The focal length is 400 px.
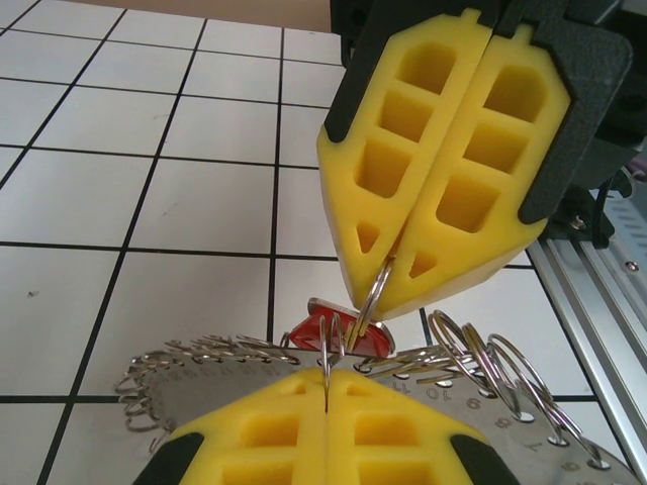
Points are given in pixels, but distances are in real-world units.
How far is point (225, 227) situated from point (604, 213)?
0.32 meters

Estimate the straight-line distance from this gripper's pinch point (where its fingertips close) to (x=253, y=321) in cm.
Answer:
15.9

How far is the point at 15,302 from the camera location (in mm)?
234

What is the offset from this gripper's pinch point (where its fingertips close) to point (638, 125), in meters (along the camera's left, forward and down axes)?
(-0.086, 0.016, -0.067)

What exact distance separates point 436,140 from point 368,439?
60mm

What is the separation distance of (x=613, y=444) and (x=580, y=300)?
101 mm

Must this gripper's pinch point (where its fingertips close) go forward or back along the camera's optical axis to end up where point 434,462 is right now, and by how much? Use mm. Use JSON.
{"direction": "back", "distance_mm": 36}

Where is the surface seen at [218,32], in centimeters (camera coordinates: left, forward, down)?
(12.9, 49.9, -26.7)

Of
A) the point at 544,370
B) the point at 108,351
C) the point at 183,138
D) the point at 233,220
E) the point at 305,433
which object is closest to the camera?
the point at 305,433

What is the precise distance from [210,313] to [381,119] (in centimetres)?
19.1

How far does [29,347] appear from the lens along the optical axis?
0.714 feet

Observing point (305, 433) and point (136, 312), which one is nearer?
point (305, 433)

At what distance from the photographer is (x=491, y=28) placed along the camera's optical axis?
8.1cm

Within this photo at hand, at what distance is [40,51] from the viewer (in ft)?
1.36

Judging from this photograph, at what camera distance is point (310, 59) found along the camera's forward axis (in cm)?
48.5

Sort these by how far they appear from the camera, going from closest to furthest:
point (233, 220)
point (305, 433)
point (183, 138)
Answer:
point (305, 433), point (233, 220), point (183, 138)

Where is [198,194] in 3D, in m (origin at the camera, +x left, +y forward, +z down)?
(0.095, 0.310, -0.039)

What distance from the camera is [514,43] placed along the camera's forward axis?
0.08 metres

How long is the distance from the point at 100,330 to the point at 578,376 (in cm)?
29.3

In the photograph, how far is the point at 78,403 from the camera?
20.3 cm

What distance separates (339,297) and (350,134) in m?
0.19

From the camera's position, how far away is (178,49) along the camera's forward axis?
1.503ft

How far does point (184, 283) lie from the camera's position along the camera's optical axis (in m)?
0.26

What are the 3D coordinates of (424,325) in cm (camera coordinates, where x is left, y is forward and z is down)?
(-6.7, 25.9, 5.3)

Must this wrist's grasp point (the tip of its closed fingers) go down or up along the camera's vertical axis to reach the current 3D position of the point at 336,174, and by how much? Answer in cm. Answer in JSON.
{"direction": "up", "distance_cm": 4.9}

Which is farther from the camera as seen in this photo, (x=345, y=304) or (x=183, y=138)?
(x=183, y=138)
